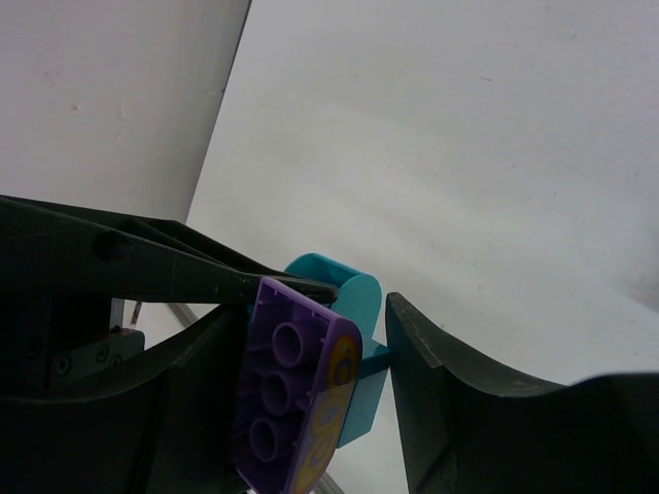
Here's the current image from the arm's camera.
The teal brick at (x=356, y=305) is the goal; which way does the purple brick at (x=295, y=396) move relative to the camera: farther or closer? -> farther
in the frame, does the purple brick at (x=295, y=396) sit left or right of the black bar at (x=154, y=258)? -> right
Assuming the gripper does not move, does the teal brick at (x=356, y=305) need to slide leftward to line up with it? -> yes
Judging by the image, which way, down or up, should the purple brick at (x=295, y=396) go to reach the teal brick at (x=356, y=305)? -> up
